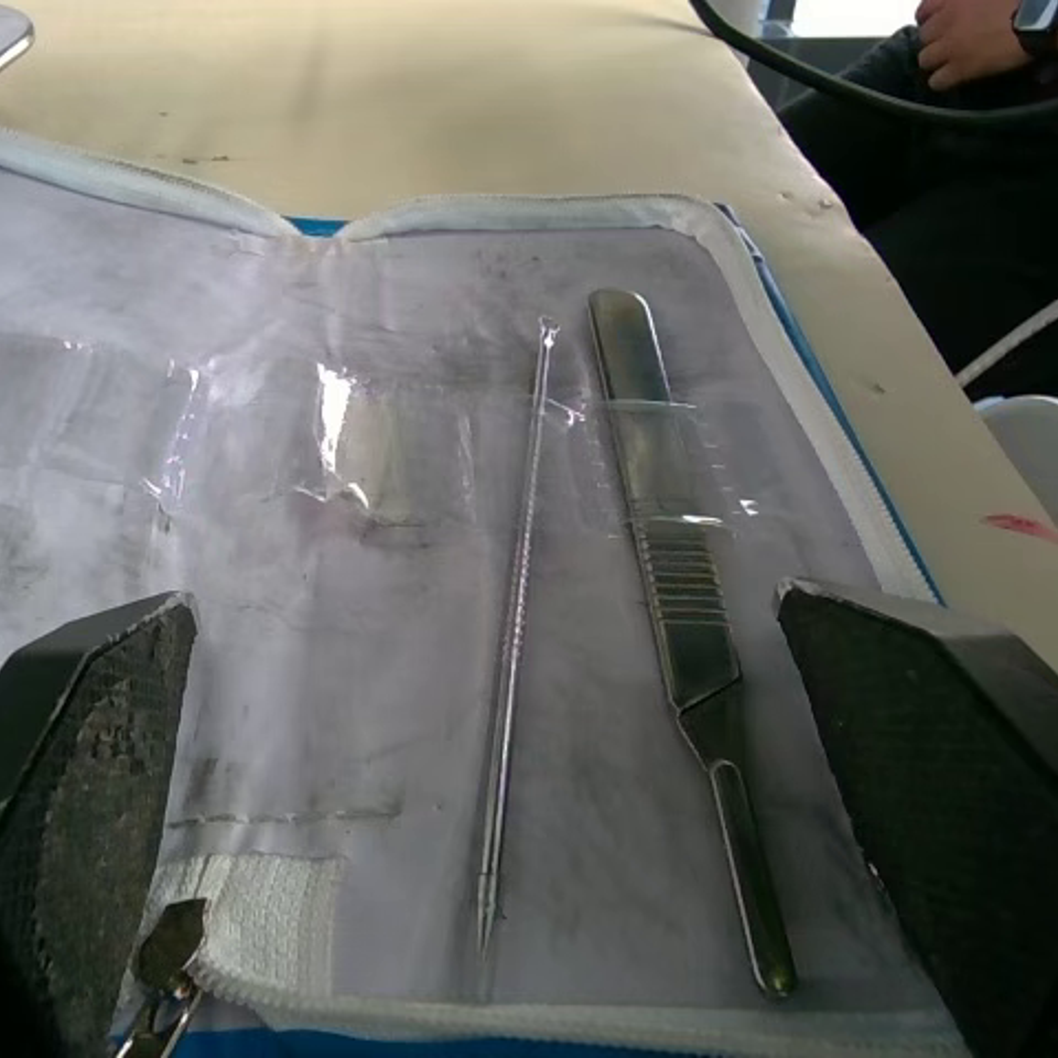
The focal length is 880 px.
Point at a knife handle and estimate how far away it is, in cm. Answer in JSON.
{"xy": [770, 957], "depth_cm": 7.8}
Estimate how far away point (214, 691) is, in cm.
9.8
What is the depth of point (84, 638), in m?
0.08
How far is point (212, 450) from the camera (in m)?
0.13
